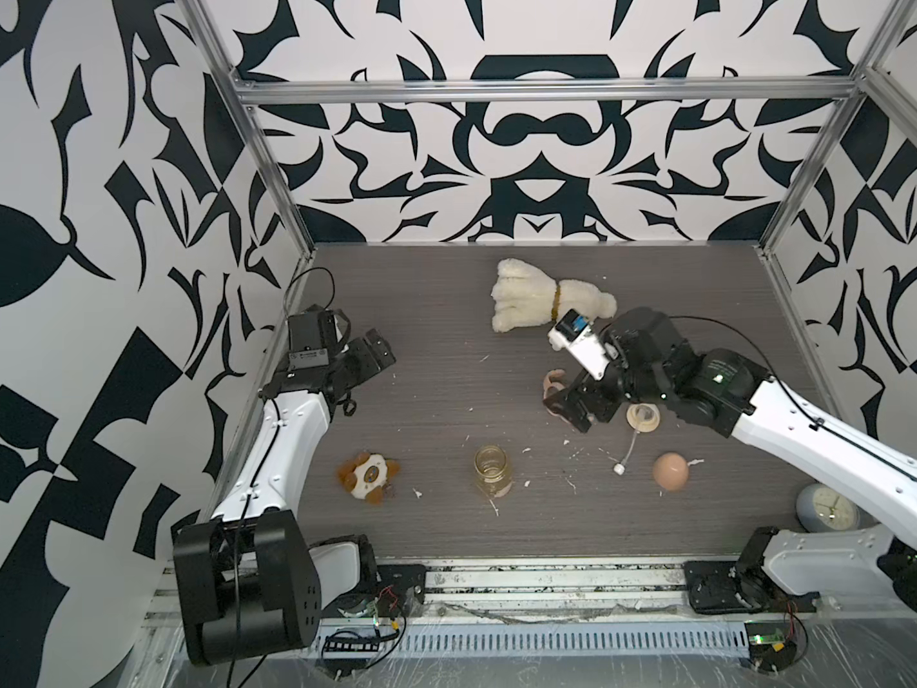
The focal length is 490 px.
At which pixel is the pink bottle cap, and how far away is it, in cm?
(670, 471), 84.1 cm
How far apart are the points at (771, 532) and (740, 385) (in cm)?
31.2
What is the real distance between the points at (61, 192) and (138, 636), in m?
0.639
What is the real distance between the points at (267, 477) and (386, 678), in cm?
43.6
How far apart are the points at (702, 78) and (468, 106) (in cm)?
46.2
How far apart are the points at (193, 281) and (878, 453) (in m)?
1.000
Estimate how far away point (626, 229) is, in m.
1.245
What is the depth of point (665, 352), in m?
0.545
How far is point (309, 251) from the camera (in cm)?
124.7
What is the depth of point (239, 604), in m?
0.416
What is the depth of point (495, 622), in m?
0.729
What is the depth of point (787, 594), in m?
0.634
